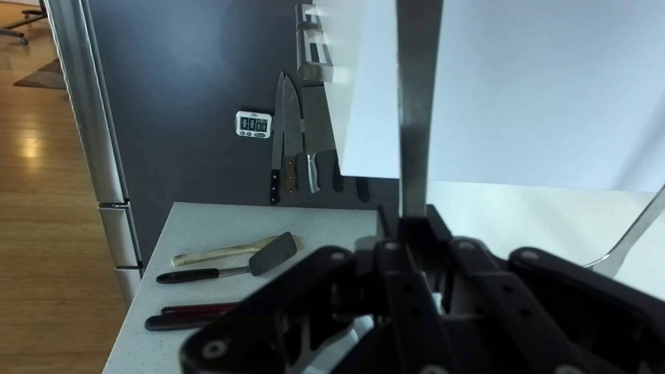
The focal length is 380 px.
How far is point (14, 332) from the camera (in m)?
1.466
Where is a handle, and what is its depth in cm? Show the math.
Location: (188, 276)
Endpoints: (156, 279), (219, 272)
Span in the image = √((219 − 156)² + (279 − 272)²) = 63 px
Actual span ≈ 13.0 cm
Distance = focal length × actual span ÷ span in the image = 380 × 13.0 ÷ 63 = 78.4 cm
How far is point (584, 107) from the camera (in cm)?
28.3
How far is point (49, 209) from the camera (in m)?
2.096
